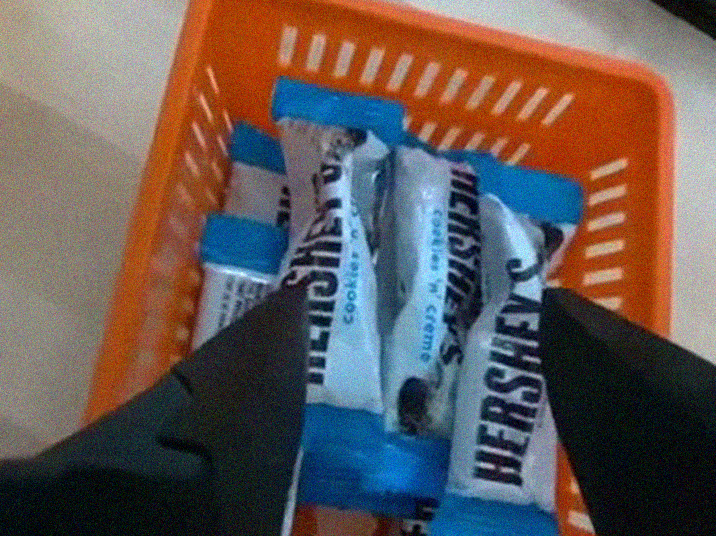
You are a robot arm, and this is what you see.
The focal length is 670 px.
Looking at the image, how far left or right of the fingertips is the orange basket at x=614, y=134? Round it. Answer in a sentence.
The sideways correction needed to align the end effector with the orange basket at x=614, y=134 is 5 centimetres to the right.

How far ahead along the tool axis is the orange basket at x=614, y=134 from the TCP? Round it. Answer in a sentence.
To be level with the orange basket at x=614, y=134, the gripper must still advance 7 centimetres.

